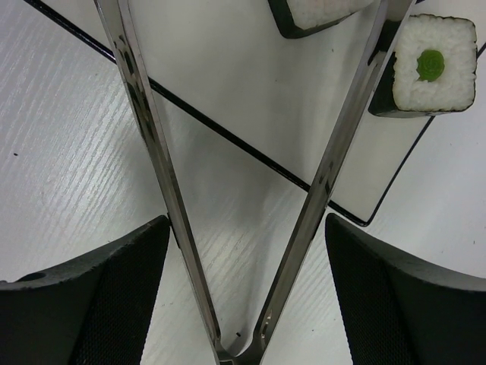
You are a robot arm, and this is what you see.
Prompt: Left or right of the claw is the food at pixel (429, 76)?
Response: Right.

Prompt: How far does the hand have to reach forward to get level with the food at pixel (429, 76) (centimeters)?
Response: ~4.3 cm.

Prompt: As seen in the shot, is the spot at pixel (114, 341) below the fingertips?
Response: Yes.

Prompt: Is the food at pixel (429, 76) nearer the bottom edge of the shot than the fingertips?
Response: No.

